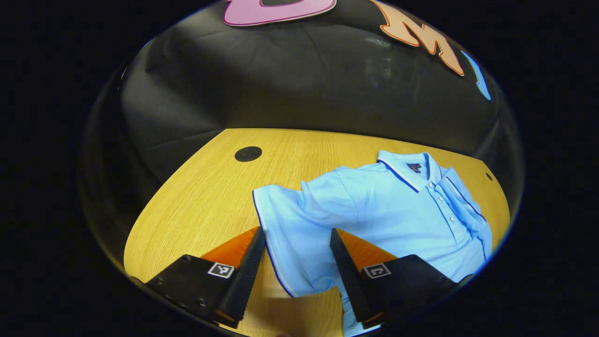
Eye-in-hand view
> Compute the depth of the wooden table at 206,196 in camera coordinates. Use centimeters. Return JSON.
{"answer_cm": 17.6}
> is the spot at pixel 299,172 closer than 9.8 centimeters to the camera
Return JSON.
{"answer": false}
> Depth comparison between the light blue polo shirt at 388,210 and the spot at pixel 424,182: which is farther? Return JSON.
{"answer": "spot at pixel 424,182"}
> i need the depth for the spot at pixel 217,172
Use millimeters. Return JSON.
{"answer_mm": 218}
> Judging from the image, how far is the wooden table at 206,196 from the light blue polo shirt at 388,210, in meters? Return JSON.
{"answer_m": 0.253}
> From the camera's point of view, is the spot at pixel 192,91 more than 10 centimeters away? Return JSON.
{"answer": true}
